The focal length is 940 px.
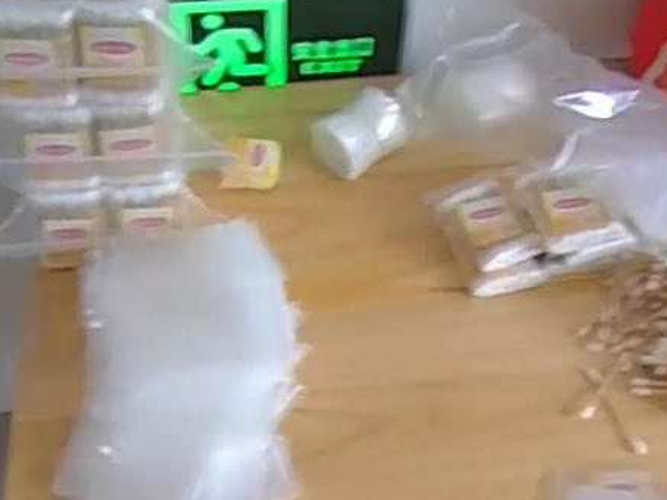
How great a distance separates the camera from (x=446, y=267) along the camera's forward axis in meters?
0.72

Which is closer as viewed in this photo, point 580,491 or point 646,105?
point 580,491

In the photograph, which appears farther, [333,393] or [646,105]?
[646,105]

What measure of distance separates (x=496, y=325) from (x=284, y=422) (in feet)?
0.56

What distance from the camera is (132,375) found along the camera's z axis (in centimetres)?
61.7

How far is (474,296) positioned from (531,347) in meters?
0.06

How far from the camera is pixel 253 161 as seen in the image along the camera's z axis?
0.78 meters

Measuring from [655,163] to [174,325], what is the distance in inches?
14.78

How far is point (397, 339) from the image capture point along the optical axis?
0.69 metres

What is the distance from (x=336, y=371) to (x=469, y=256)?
5.45 inches

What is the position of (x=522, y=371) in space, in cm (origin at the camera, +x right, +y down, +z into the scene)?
(13.3, 8.6, 66.7)

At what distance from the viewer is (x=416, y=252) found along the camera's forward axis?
2.388ft

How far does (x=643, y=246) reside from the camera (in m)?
0.73

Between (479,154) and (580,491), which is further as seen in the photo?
(479,154)

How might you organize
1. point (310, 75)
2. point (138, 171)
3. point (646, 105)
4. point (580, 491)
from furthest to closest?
1. point (310, 75)
2. point (646, 105)
3. point (138, 171)
4. point (580, 491)

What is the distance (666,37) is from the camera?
32.99 inches

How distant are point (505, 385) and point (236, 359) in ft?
0.62

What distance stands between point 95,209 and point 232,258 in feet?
0.38

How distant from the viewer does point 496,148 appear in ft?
2.65

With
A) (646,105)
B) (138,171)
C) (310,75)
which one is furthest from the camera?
(310,75)

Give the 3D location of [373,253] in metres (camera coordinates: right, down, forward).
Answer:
(0.031, 0.003, 0.730)

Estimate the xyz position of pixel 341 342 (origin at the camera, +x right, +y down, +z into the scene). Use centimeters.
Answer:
(0.6, 6.7, 68.5)

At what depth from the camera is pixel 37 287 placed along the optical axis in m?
0.72
